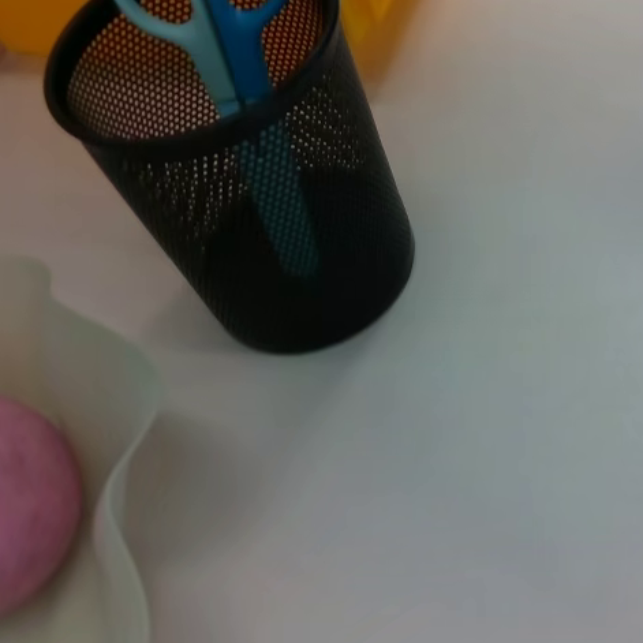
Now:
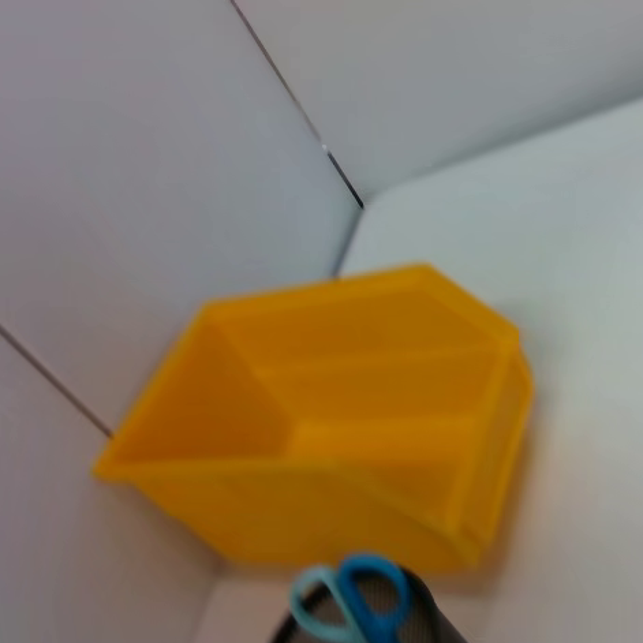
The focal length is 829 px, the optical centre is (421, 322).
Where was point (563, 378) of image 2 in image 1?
out of view
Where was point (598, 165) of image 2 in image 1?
out of view
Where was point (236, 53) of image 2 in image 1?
out of view
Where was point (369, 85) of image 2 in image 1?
out of view
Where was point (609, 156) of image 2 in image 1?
out of view
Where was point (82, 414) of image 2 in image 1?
out of view
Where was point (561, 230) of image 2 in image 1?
out of view
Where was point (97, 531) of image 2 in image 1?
out of view
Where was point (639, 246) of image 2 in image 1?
out of view
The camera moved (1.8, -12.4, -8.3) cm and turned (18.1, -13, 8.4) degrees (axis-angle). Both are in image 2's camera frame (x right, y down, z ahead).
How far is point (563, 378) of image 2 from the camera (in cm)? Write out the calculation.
In image 1: out of view, so can't triangulate
Depth by eye ≈ 53.4 cm
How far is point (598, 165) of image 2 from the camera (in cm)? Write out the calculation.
In image 1: out of view, so can't triangulate
Depth by eye ≈ 69.3 cm
